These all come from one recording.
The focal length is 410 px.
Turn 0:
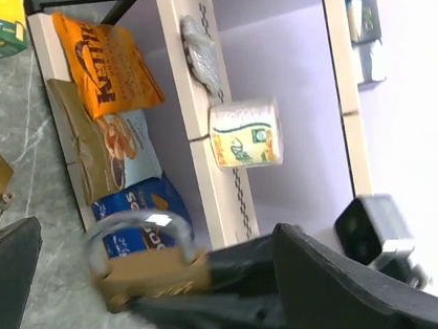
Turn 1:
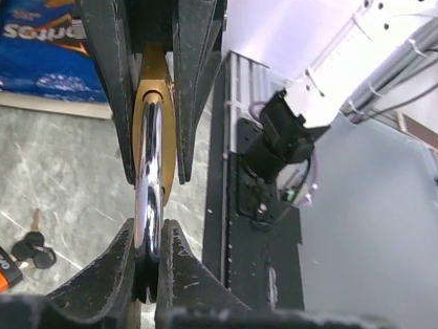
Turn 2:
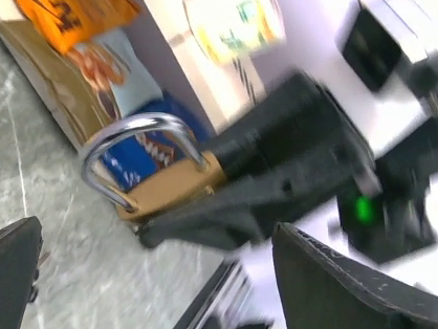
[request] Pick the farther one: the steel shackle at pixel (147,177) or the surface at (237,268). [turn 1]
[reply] the surface at (237,268)
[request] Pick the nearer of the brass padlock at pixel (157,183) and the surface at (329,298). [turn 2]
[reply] the surface at (329,298)
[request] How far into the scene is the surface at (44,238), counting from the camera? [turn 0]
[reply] 21.8in
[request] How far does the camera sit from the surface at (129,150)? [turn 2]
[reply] 23.9in
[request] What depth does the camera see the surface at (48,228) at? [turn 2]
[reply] 19.5in
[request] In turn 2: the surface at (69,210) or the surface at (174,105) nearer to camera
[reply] the surface at (69,210)
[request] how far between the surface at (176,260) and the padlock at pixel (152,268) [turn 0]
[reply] 0.6in
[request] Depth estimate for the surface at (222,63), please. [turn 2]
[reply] 21.2in
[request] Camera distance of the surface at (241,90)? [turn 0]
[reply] 36.1in
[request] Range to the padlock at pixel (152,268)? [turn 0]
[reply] 9.0in
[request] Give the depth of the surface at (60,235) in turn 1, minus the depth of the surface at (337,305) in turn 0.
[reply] 14.0in
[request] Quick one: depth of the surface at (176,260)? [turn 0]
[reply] 9.3in
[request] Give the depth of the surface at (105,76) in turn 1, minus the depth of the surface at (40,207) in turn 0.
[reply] -15.6in
